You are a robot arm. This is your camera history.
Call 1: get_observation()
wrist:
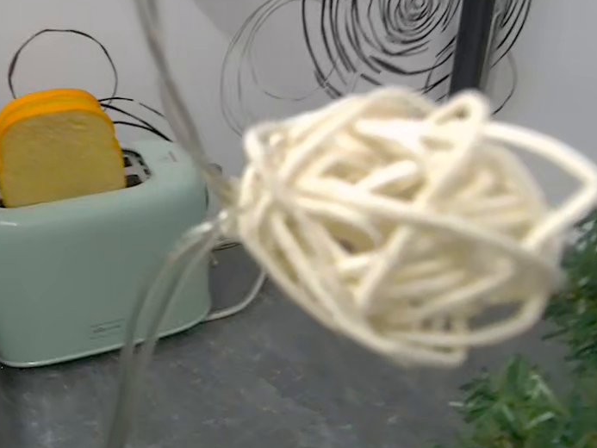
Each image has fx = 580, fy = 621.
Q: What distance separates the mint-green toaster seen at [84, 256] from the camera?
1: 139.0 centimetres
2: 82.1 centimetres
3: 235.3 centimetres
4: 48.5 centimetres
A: 4: 48.5 centimetres
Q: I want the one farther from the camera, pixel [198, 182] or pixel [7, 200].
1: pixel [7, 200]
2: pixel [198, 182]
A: 2: pixel [198, 182]
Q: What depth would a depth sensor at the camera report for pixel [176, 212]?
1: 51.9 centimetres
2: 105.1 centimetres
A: 1: 51.9 centimetres
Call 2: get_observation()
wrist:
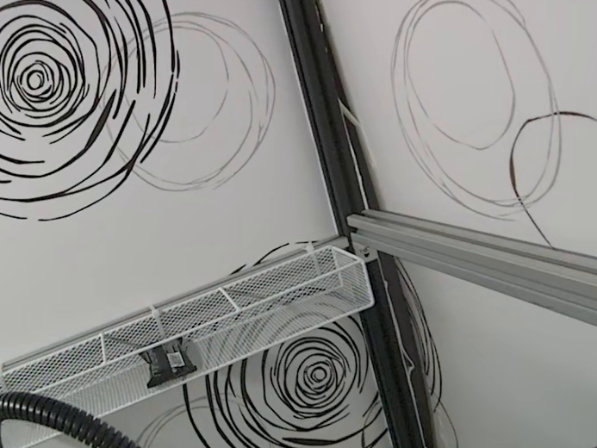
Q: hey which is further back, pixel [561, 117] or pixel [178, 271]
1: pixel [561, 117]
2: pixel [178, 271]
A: 2: pixel [178, 271]
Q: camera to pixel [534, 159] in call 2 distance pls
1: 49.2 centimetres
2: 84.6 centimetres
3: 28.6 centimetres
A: 1: 49.2 centimetres
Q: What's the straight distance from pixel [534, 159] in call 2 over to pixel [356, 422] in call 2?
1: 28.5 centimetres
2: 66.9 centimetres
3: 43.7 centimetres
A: 3: 43.7 centimetres
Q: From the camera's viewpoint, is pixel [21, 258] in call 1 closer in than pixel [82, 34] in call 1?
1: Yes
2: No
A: 1: Yes
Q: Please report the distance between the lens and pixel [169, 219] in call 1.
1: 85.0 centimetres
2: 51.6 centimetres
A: 2: 51.6 centimetres
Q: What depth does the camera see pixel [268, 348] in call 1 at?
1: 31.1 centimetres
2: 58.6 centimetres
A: 2: 58.6 centimetres
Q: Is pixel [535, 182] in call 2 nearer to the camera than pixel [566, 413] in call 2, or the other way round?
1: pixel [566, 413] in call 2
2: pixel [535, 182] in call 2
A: 2: pixel [535, 182] in call 2
